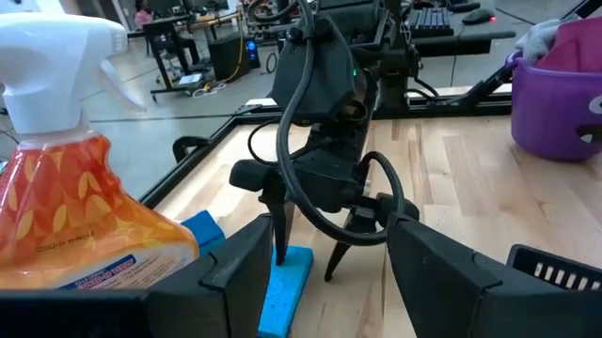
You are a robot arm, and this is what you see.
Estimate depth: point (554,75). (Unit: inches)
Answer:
14.3 inches
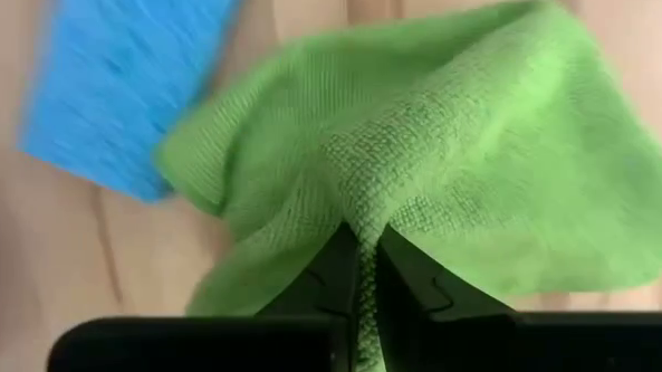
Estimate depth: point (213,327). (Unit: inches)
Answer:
1.4 inches
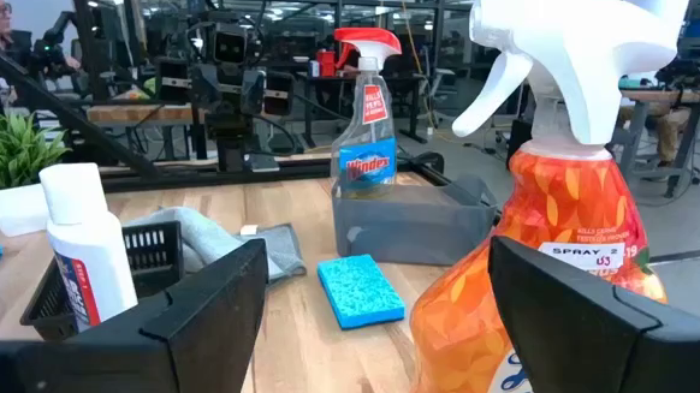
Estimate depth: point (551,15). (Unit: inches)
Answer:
6.2 inches
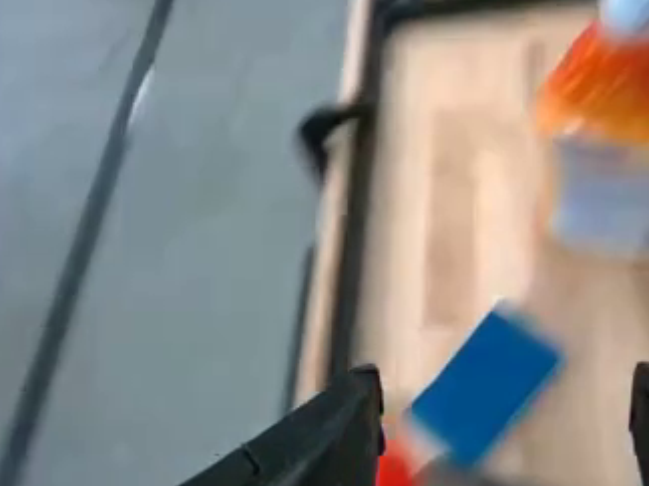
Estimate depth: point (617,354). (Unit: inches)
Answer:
16.9 inches
